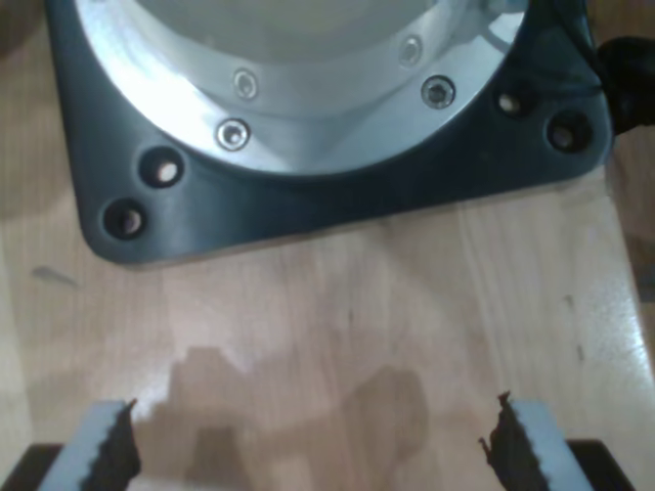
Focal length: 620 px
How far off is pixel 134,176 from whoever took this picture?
Roughly 17.1 cm from the viewpoint.

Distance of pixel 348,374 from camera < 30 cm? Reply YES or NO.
YES

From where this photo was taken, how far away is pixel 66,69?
Close to 17.3 cm.

